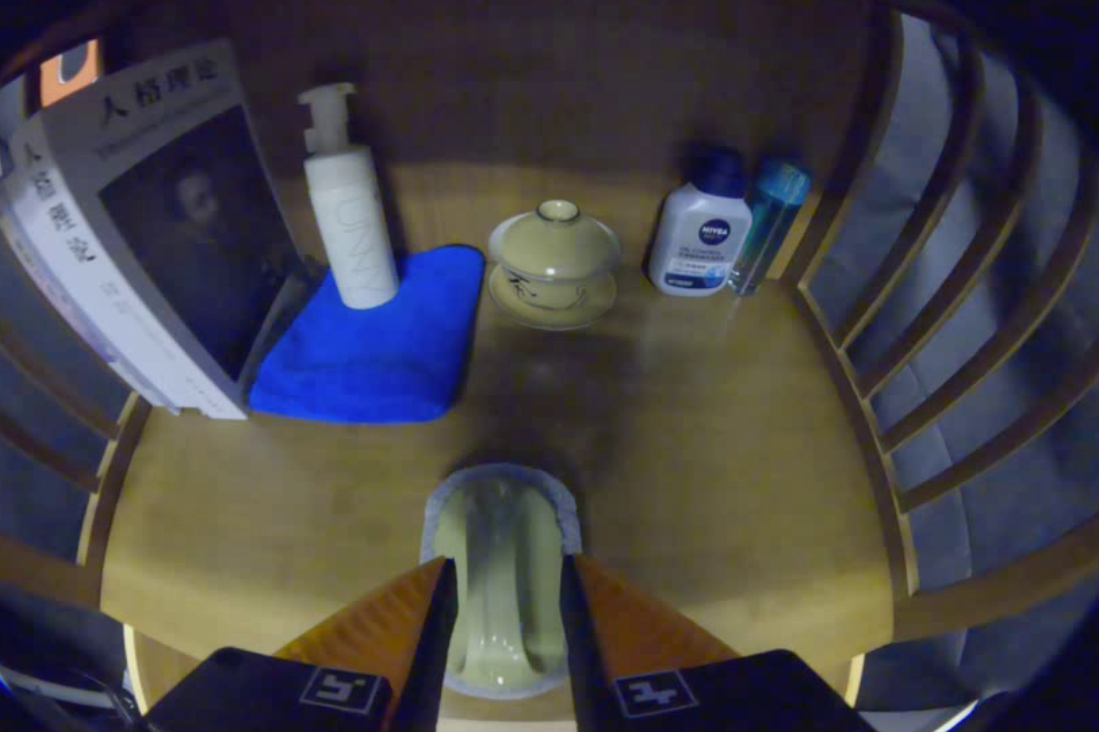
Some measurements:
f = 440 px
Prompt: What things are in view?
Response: There are books, a white pump bottle, a blue cloth, a lidded tea bowl, a Nivea bottle, a slim blue-green bottle, a pale green glossy object and a gripper.

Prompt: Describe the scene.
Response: A gripper with orange and black jaws reaches over a wooden surface with slatted sides. Books, a white pump bottle, a blue cloth, a lidded tea bowl and two more bottles sit toward the back. A pale green glossy object with a grey edge is between the jaws.

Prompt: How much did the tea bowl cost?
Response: Can't tell from the photo.

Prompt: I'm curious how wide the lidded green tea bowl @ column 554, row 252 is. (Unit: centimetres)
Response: Something like 7.6 centimeters.

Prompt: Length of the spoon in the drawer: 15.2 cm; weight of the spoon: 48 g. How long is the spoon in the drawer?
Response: 15.2 cm

